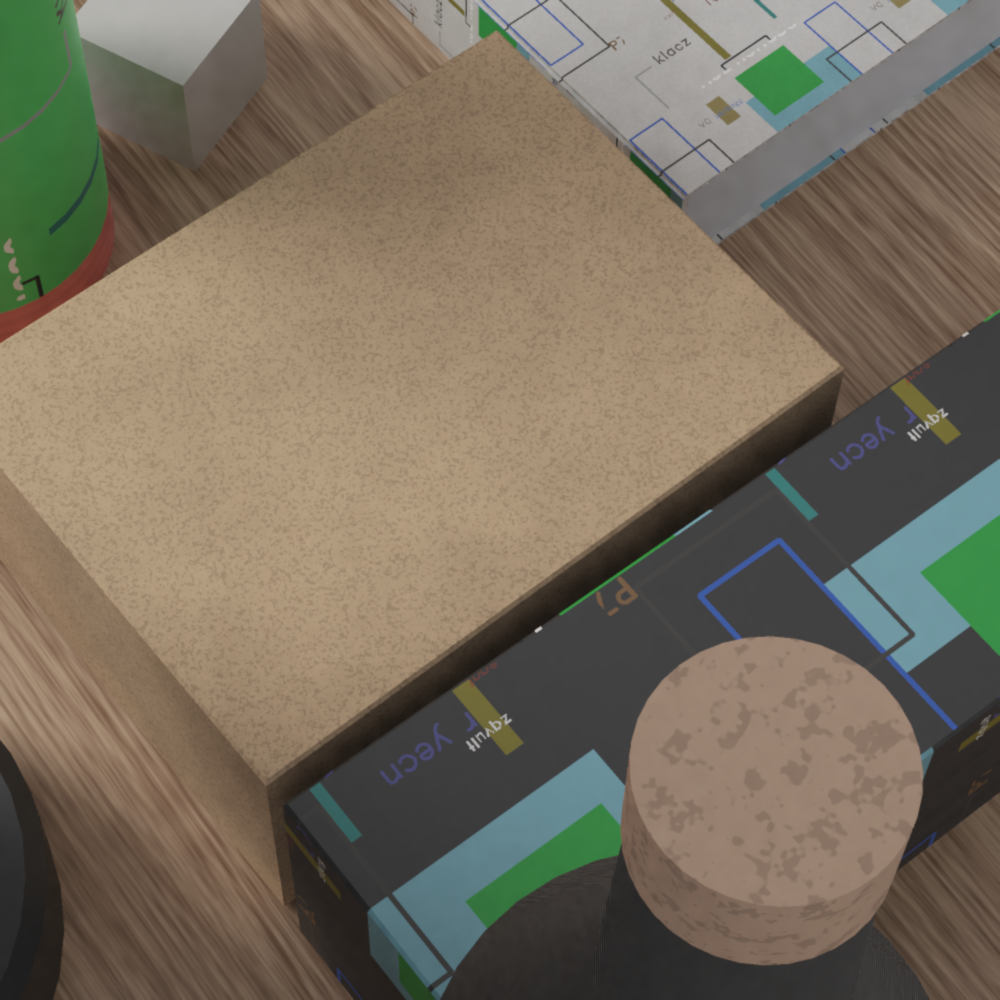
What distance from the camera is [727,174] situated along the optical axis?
2.135ft

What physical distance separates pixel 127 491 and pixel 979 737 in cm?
18.2

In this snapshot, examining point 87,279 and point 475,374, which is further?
point 87,279

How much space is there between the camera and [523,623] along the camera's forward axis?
1.825 feet

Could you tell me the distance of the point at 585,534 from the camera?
1.817ft

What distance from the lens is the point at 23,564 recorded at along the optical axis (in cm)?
60.3

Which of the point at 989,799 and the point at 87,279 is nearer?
the point at 989,799

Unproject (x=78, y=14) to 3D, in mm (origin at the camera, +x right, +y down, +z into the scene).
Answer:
(-104, -120, 660)

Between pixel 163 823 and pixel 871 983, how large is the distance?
0.922ft

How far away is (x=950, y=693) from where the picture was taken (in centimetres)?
53.3

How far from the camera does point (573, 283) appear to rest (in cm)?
58.4

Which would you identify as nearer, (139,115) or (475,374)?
(475,374)

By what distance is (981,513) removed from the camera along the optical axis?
553mm

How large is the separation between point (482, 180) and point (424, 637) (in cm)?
11.4

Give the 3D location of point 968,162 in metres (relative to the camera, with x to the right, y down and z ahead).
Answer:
(0.120, -0.086, 0.685)

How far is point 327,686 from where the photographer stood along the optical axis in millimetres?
536

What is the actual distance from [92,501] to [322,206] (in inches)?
3.46

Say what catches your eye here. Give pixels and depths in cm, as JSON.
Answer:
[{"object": "cube", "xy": [172, 70], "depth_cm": 65.2}]
